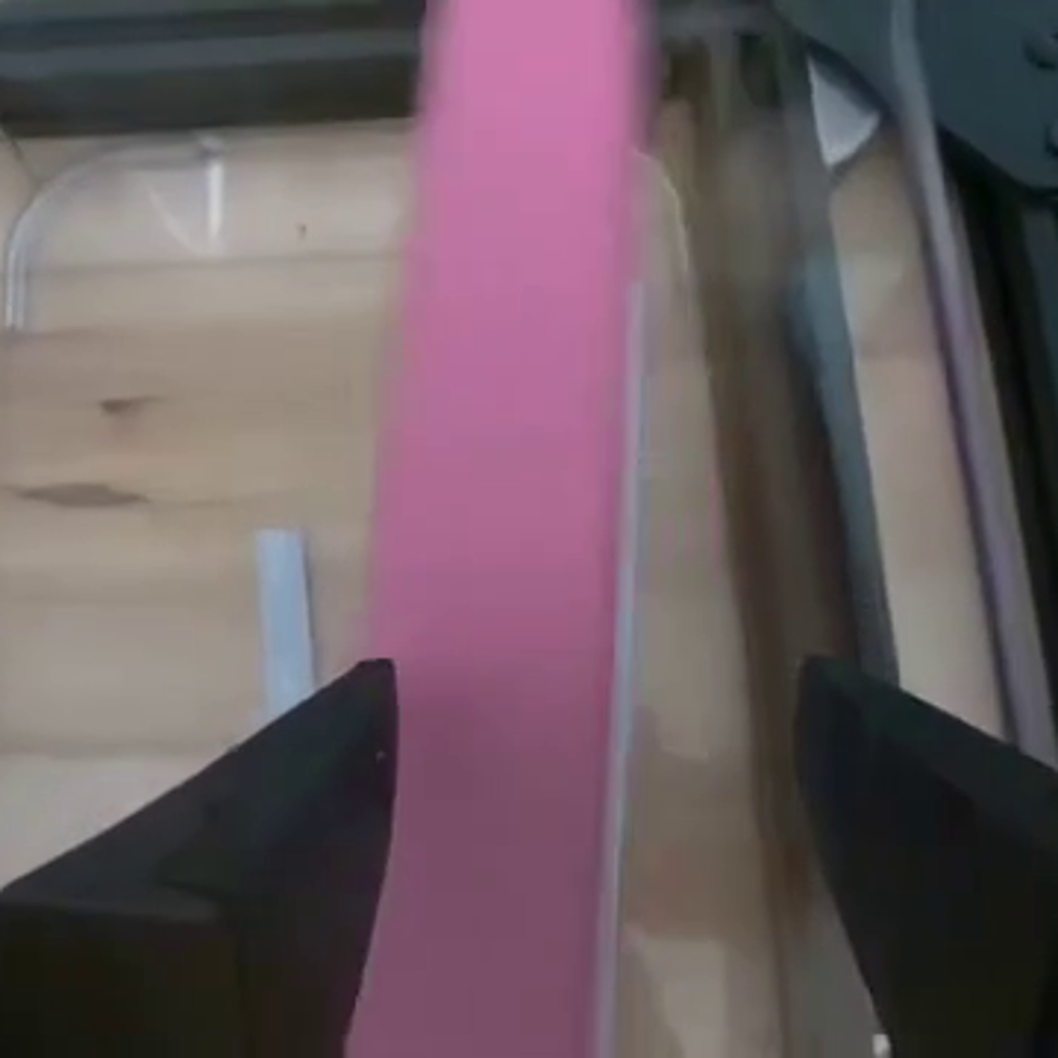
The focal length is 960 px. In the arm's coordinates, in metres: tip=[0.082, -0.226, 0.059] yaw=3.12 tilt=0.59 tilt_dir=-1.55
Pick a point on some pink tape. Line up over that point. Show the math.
Pink tape: pixel (506, 501)
Spot straight below the gripper: (599, 702)
Error right in the picture ≈ -0.012 m
Error up in the picture ≈ 0.026 m
Picture right, in the arm's axes = (cos(yaw), sin(yaw)) = (cos(3.12), sin(3.12)) = (-1.000, 0.022)
Picture up, in the arm's axes = (-sin(yaw), cos(yaw)) = (-0.022, -1.000)
Move = error right × picture right + error up × picture up = -0.012 × (-1.000, 0.022) + 0.026 × (-0.022, -1.000) = (0.011, -0.026) m
New position = tip + move = (0.082, -0.226) + (0.011, -0.026) = (0.093, -0.252) m
Length of the move = √(0.011² + (-0.026)²) = 0.028 m
Already lined up (within 0.02 m)? 0.028 ≥ 0.02, so no
